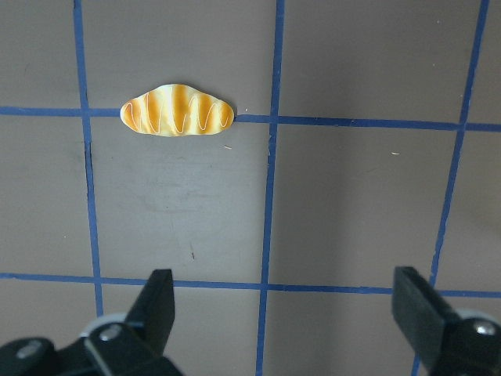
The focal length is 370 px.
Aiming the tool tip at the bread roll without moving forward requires 115 mm left and 71 mm up.
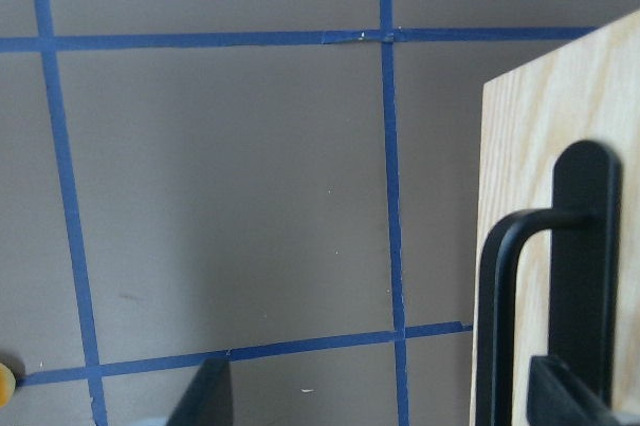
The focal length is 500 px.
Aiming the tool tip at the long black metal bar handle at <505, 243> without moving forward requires 36 mm right and 43 mm up.
